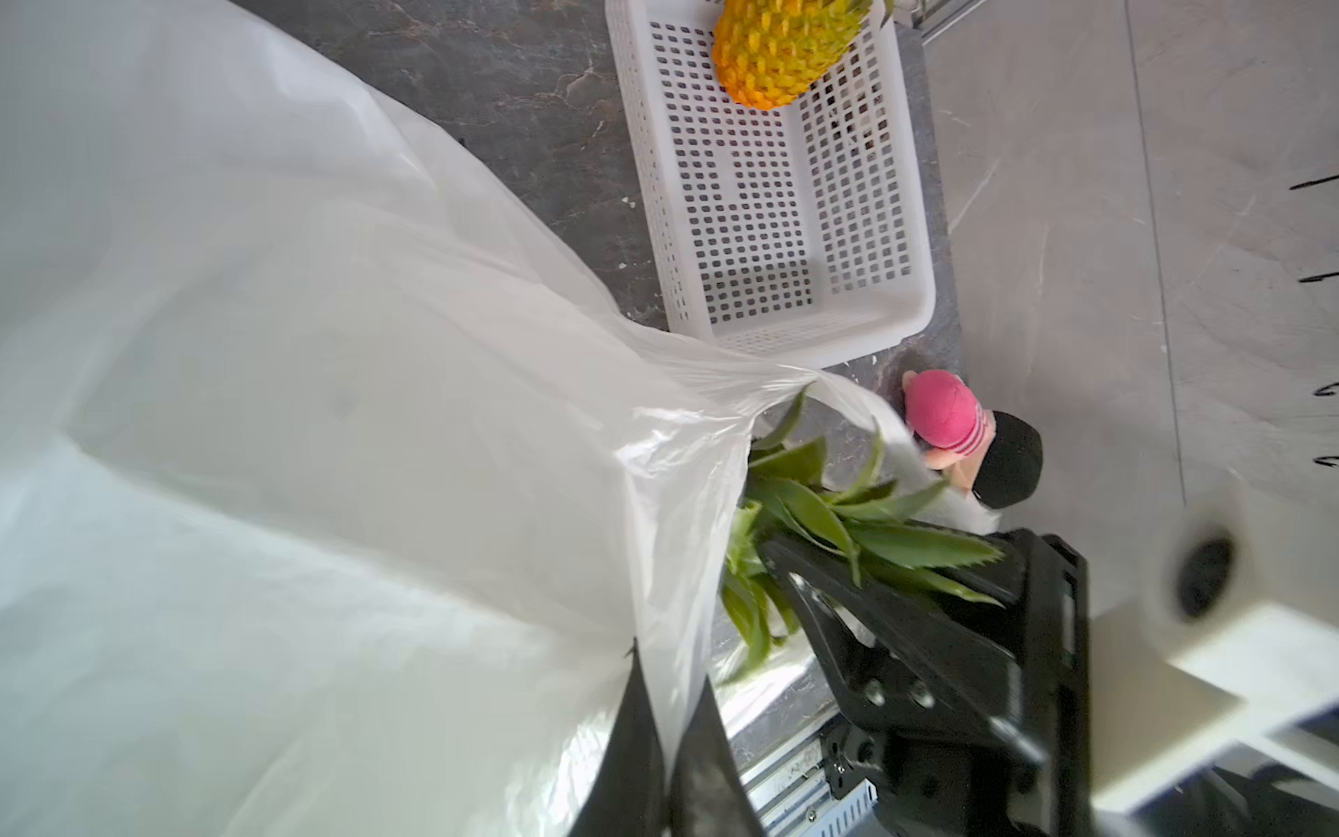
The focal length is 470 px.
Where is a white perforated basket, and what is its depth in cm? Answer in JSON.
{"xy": [783, 196], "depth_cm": 48.1}
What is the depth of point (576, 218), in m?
0.376
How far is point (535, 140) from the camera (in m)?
0.362
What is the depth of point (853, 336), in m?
0.388
